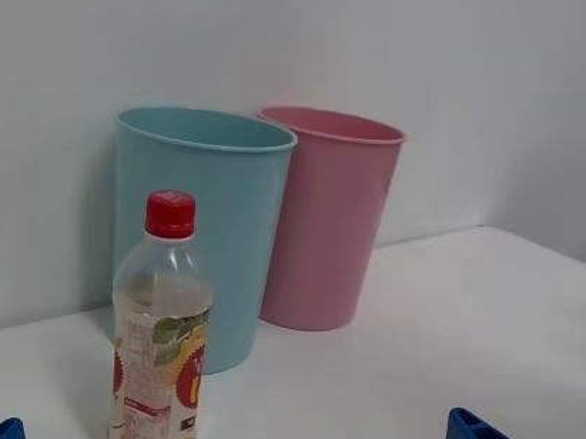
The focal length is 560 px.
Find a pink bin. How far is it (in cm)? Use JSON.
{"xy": [327, 214], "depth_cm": 57.5}
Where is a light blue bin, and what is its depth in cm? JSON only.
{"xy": [207, 228], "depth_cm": 46.9}
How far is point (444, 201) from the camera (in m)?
0.962
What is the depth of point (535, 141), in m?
1.060
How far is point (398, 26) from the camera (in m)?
0.721
